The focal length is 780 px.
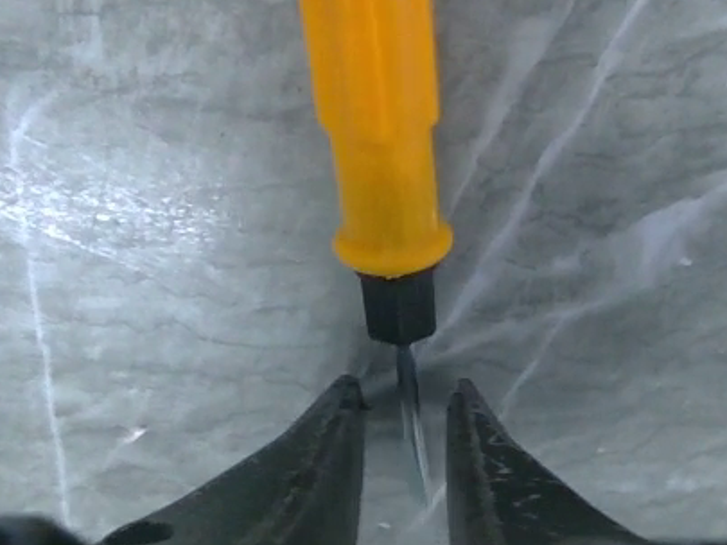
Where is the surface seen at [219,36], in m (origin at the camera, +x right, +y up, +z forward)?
(-0.022, 0.037, 0.124)

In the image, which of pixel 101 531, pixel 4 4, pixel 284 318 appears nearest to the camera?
pixel 4 4

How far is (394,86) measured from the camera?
10.4 centimetres

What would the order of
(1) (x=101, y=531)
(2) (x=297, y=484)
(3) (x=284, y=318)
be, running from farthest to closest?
(1) (x=101, y=531)
(3) (x=284, y=318)
(2) (x=297, y=484)

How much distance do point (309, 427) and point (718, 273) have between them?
8.5 cm

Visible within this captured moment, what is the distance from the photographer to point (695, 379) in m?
0.15

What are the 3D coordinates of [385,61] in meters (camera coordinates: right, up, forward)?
(0.003, 0.027, 0.102)

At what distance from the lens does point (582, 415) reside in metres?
0.16

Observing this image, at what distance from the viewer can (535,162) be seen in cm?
13.4

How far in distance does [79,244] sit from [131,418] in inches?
1.44

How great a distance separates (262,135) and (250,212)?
1.4 cm

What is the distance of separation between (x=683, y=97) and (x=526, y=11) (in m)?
0.03

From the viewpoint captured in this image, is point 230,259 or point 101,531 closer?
point 230,259

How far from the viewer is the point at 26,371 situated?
149 mm

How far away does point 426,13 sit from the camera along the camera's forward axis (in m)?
0.10

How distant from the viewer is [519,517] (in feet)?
0.26

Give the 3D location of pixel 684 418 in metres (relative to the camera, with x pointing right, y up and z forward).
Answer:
(0.068, -0.031, 0.157)

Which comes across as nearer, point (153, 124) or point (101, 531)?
point (153, 124)

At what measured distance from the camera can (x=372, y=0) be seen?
0.324ft

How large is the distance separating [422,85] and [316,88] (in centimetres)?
1.5

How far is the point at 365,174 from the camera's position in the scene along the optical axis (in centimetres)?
11.0

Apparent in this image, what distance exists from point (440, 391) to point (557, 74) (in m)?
0.06

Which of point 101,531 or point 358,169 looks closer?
point 358,169
